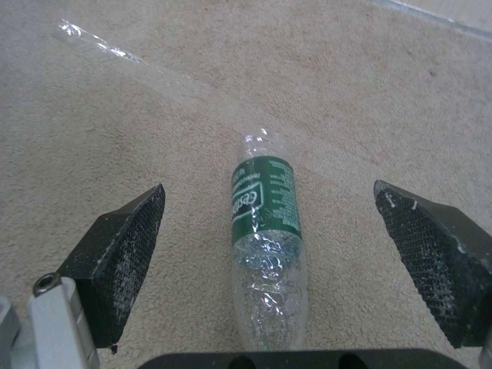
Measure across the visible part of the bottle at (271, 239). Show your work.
True span ≈ 5.2 cm
Edges: (232, 240), (301, 239)
Span in the image = √((301 - 232)² + (240 - 239)²) = 69 px
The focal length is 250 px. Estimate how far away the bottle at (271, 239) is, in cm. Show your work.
Depth = focal length · true span / span in the image = 250 · 5.2 / 69 = 18.8 cm
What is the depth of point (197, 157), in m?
0.279
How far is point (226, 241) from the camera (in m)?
0.236
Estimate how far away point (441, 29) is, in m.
0.458
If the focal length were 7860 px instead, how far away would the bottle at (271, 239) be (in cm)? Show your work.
Depth = focal length · true span / span in the image = 7860 · 5.2 / 69 = 592.3 cm
